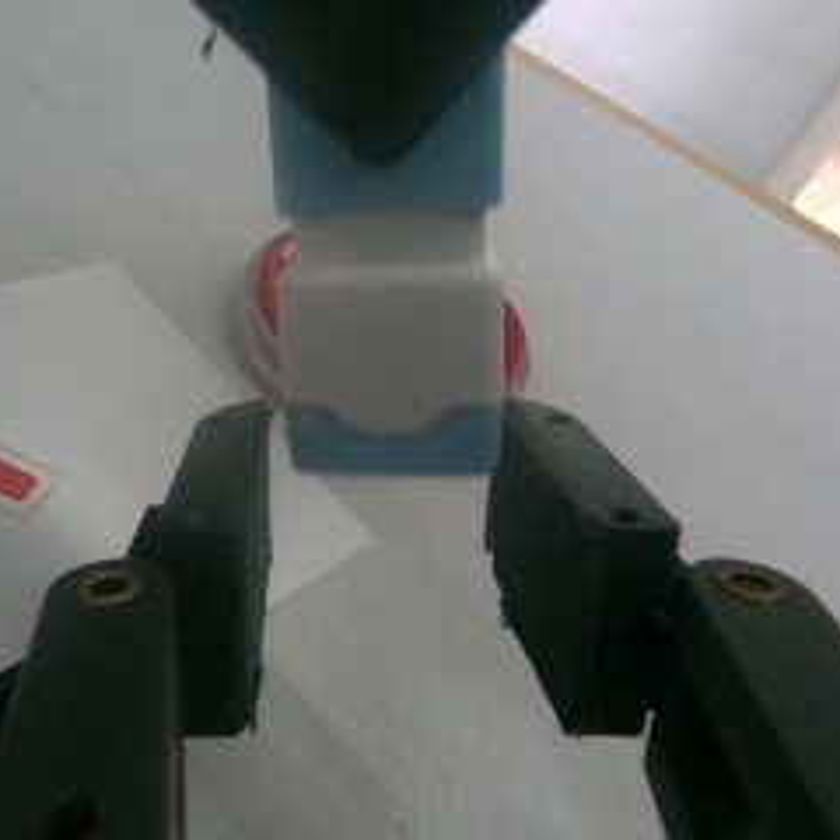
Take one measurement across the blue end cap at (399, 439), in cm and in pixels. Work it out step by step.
Real size: about 2.2 cm
Edge pixels: (292, 442), (498, 438)
Apparent size = sqrt((498 - 292)^2 + (442 - 438)^2) = 206 px
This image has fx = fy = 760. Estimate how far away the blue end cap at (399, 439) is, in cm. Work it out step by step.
Distance from the camera = focal length * real size / apparent size = 760 * 2.2 / 206 = 8.1 cm
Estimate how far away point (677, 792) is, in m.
0.065
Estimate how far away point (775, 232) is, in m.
0.359
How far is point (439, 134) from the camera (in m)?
0.074
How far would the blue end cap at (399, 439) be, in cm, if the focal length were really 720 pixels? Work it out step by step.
Distance from the camera = focal length * real size / apparent size = 720 * 2.2 / 206 = 7.7 cm
